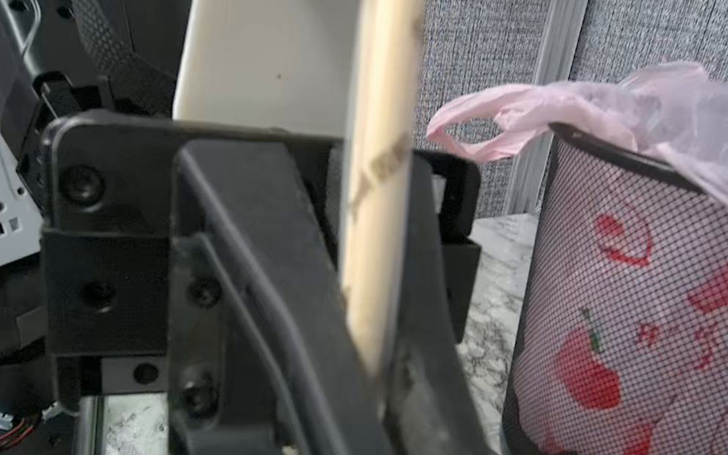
What is the Euclidean distance between the spot at pixel (570,355) and the spot at pixel (542,329) (cm)? Leave out the unit.
3.4
Estimate depth: the spot at pixel (32,124). [cm] Leave out the unit.
21.0
Who's farther from the camera here, the spot at pixel (634,378) or the spot at pixel (542,329)?
spot at pixel (542,329)
What depth does the camera see the spot at pixel (62,49) at (cm)? Leave out the unit.
20.8
Quick one: depth of the spot at pixel (570,355) (cm)? Leave out the unit.
33.6
What's the camera depth reading for the spot at pixel (7,366) (cm)? Leave out the unit.
37.0
Checking: how far is the spot at pixel (619,69) from my camera right now (cm)? Leave out the unit.
81.2
